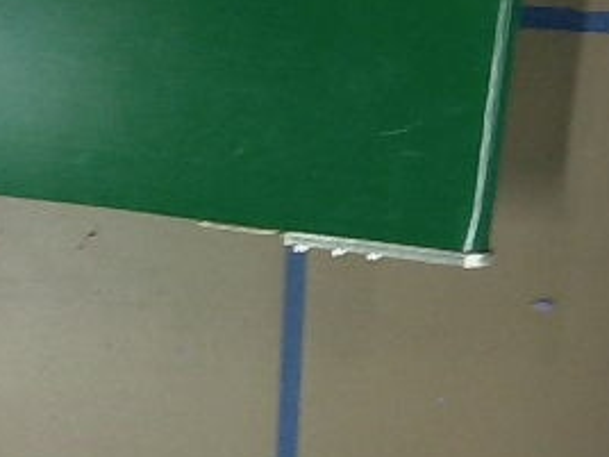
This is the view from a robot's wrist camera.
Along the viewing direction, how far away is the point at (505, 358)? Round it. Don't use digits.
Forty-nine centimetres
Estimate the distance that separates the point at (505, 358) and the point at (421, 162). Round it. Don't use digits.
Thirteen centimetres
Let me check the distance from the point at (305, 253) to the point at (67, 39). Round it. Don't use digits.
Fifteen centimetres
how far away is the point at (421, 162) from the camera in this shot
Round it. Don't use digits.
Forty centimetres
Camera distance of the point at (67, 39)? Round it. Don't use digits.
Forty-one centimetres
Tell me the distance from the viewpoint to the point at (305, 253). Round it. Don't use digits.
Forty-nine centimetres
